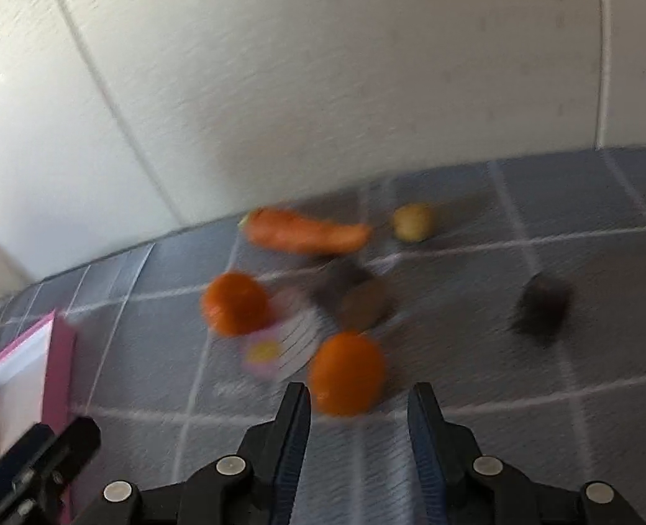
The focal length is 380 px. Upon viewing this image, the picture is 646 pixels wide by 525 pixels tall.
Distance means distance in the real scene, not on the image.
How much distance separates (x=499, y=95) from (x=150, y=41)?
270 millimetres

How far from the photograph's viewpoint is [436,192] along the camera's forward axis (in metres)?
0.28

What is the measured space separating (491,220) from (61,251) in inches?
18.28

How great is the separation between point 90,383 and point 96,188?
0.19m

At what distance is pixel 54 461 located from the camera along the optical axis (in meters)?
0.11

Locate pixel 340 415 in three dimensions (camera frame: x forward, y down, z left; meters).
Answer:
(0.179, 0.076, -0.008)

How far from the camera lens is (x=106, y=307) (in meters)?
0.32

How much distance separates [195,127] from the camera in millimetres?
290

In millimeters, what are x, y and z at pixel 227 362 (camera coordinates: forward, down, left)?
(229, 62, 61)

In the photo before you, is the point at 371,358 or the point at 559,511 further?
the point at 371,358

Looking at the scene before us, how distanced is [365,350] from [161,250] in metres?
0.25

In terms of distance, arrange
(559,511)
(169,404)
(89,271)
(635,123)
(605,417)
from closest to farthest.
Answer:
(559,511) < (605,417) < (169,404) < (635,123) < (89,271)

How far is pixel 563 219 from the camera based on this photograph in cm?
22.2

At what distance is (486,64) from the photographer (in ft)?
0.78

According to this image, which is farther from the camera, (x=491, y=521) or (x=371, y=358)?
(x=371, y=358)

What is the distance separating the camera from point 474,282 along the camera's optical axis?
21.2 centimetres

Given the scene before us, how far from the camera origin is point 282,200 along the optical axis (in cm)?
33.7

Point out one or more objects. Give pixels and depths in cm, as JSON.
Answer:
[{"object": "orange", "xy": [346, 373], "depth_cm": 16.6}]
